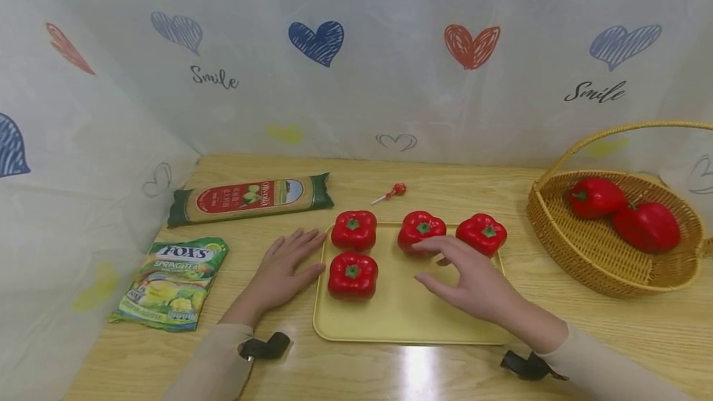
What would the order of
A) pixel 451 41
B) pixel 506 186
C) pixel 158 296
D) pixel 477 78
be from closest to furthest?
pixel 451 41
pixel 477 78
pixel 158 296
pixel 506 186

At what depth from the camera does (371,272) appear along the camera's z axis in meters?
0.489

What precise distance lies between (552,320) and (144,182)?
64.5cm

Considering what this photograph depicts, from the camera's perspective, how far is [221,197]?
0.648m

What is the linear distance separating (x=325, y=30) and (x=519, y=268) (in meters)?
0.519

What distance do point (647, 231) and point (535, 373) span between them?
0.351 metres

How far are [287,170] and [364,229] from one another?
269 mm

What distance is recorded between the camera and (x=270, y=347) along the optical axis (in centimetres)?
48.2

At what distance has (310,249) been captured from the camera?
1.875ft

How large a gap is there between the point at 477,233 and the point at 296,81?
393 millimetres

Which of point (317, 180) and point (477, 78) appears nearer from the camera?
point (477, 78)

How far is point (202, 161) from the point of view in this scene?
0.739 m

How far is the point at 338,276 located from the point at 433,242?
145 mm

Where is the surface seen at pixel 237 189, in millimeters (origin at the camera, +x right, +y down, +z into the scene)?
(-230, -24, 657)

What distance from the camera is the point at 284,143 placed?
698mm

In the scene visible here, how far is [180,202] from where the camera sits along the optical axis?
2.125 feet

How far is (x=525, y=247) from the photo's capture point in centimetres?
59.8

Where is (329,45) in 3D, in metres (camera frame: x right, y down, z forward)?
(-0.038, -0.242, 0.455)

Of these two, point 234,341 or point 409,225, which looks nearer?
point 234,341

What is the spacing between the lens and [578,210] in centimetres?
59.8

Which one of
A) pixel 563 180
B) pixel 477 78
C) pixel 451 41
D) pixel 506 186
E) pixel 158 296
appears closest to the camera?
pixel 451 41

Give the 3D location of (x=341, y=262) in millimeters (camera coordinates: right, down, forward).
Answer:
(-21, 100, 496)
